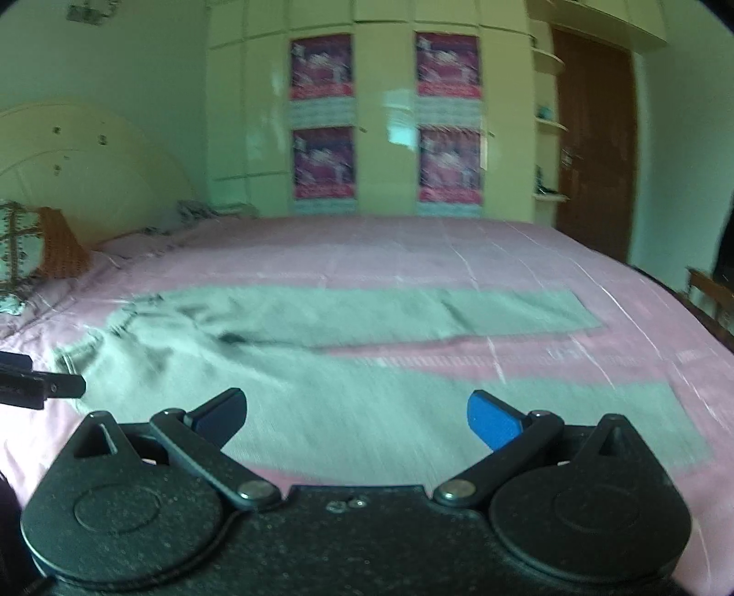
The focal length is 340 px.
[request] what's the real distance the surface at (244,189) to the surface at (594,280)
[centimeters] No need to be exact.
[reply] about 189 centimeters
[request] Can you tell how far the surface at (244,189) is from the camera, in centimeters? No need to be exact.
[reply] about 191 centimeters
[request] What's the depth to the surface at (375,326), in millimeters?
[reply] about 513 millimeters
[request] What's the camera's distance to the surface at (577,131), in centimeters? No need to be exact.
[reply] about 191 centimeters
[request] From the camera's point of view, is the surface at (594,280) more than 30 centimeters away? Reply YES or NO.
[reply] YES
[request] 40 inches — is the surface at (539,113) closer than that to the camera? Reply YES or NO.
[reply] NO
